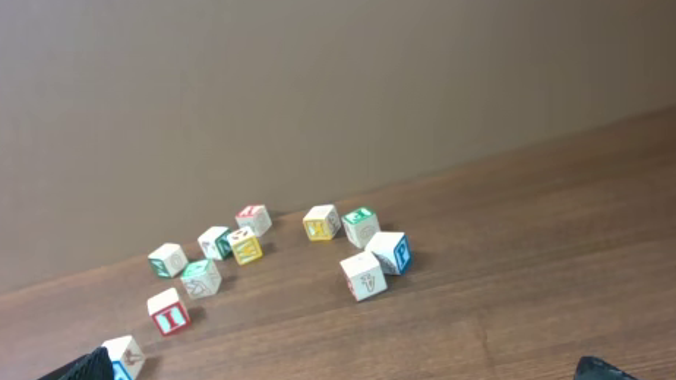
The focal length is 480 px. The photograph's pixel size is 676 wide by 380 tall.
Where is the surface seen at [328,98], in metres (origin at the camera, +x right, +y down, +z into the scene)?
(-0.011, -0.113, 0.592)

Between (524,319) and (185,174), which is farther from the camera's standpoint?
(185,174)

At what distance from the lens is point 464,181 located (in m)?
0.577

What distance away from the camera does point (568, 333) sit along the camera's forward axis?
32.2cm

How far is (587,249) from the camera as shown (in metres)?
0.397

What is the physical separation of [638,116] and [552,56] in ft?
0.468

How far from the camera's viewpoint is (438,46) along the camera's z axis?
0.570m

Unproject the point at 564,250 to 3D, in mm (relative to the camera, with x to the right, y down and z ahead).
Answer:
(195, 52, 404)

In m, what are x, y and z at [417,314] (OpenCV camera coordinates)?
(0.066, 0.103, 0.387)

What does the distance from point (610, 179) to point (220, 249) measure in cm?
44.2

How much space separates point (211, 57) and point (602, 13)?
1.523ft

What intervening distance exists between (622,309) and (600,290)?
0.024 metres

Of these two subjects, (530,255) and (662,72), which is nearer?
(530,255)

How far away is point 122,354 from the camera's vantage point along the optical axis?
410mm

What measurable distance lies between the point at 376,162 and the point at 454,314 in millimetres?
289

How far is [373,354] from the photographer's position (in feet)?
1.181

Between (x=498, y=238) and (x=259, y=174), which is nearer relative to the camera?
(x=498, y=238)

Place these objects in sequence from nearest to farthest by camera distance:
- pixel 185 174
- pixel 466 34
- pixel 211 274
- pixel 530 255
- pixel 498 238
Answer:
pixel 530 255
pixel 498 238
pixel 211 274
pixel 466 34
pixel 185 174

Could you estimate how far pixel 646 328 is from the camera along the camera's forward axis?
0.307 meters

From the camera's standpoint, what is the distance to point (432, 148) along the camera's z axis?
0.619 meters

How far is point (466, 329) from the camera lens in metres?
0.355

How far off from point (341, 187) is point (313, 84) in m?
0.142

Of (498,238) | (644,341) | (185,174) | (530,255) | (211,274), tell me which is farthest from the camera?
(185,174)
